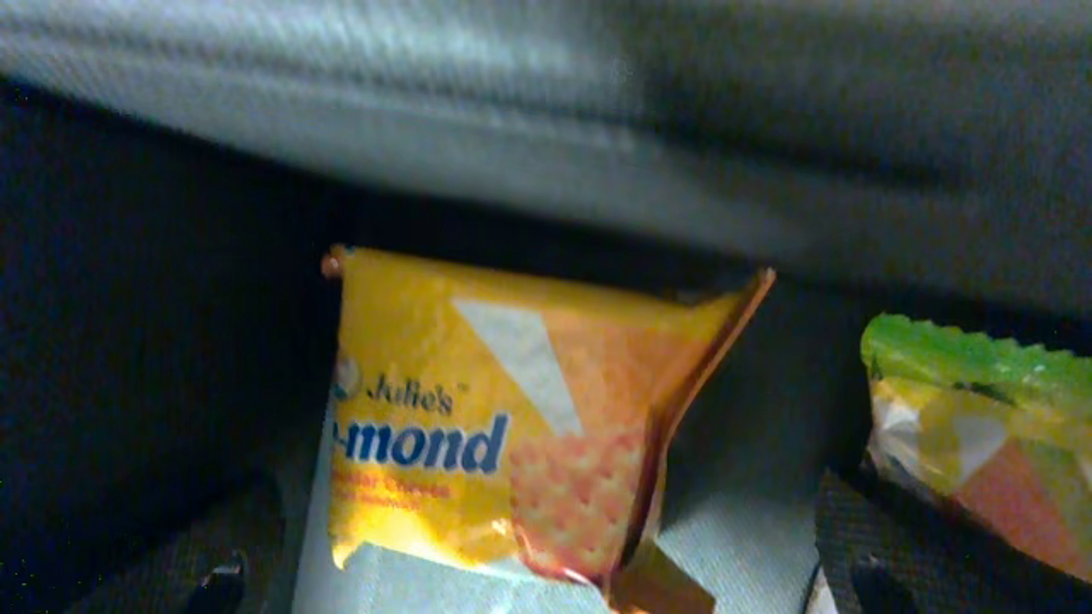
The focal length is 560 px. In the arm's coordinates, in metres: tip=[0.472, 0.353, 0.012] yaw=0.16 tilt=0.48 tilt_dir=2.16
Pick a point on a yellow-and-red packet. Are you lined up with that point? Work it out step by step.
Yellow-and-red packet: at (521, 377)
Going straight down, the gripper lands at: (539, 507)
Error right in the image ≈ 0.000 m
Error up in the image ≈ 0.023 m
Image right, in the arm's axes = (cos(yaw), sin(yaw)) = (cos(0.16), sin(0.16)) = (0.987, 0.159)
Image up, in the arm's axes = (-sin(yaw), cos(yaw)) = (-0.159, 0.987)
Move = error right * image right + error up * image up = 0.000 * (0.987, 0.159) + 0.023 * (-0.159, 0.987) = (-0.004, 0.023) m
Goal = tip + move = (0.472, 0.353) + (-0.004, 0.023) = (0.468, 0.376) m
Distance to move = sqrt((-0.004)^2 + 0.023^2) = 0.023 m
Lined up (within 0.02 m)? 0.023 >= 0.02, so no
